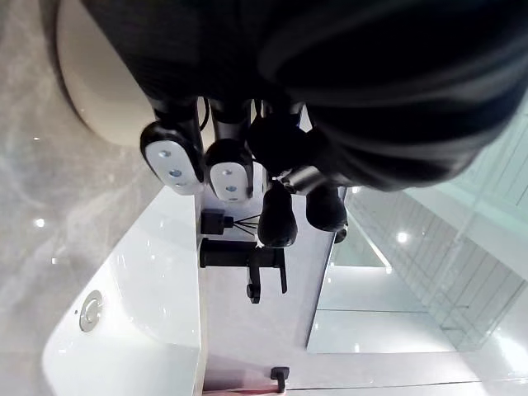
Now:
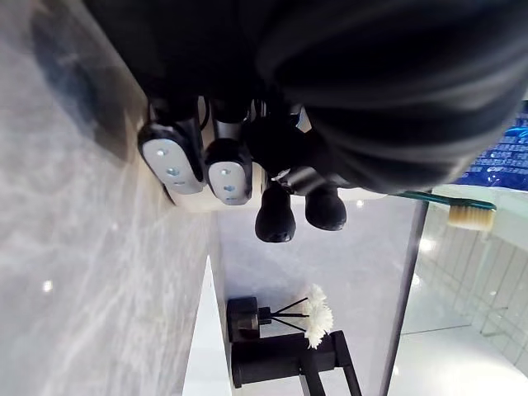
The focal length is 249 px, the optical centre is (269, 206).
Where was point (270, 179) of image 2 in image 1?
on the gripper
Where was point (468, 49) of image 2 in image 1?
on the gripper
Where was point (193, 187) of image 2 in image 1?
on the gripper
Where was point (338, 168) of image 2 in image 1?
on the gripper
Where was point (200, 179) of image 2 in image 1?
on the gripper
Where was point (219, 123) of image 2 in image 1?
on the gripper
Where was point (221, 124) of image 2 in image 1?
on the gripper
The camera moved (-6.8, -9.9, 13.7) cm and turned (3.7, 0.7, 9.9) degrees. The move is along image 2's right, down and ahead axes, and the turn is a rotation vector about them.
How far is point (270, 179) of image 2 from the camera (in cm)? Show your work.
Same point in image 1: it moves with the camera, so can't triangulate
Estimated depth ≈ 11.8 cm
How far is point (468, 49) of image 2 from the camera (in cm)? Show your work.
Same point in image 1: it moves with the camera, so can't triangulate
Estimated depth ≈ 4.2 cm
